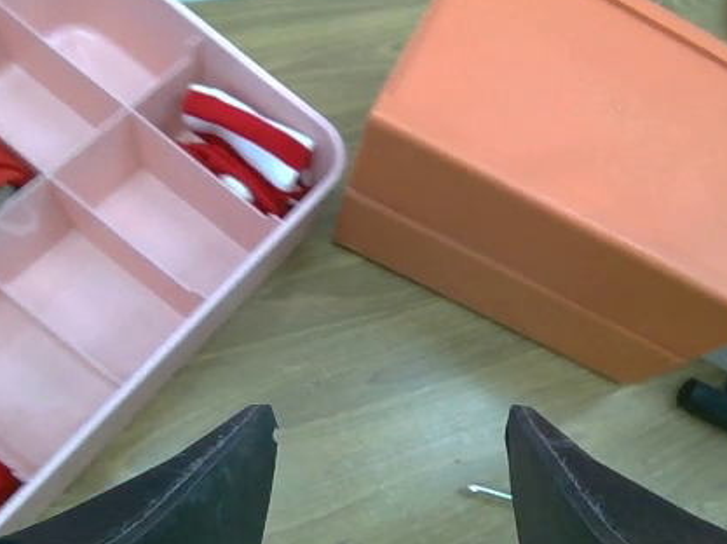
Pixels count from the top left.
**Question:** Who's closer to the camera, the pink tray at (81, 283) or pixel (332, 105)?
**Answer:** The pink tray at (81, 283)

**Question:** Give me the direct distance from the pink tray at (81, 283) to pixel (591, 306). No need to be exact.
**Answer:** 12 inches

**Question:** Which lies at a shorter distance from the camera: pixel (658, 0) or pixel (138, 115)?
**Answer:** Pixel (138, 115)

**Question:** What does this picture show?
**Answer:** It shows a gripper's view of a wood-grain surface holding a divided tray with some folded cloth in it and a large orange box-shaped object.

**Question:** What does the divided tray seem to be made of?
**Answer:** Plastic

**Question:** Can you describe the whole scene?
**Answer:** A pink tray divided into compartments sits on a wood-grain surface at the left, with red and white striped fabric in one compartment and bits of red in others. An orange box-like object is at the upper right, with a dark cylindrical item partly in view beneath it. Two dark gripper fingers reach in from the bottom edge, and a thin, light-coloured object lies by the right one.

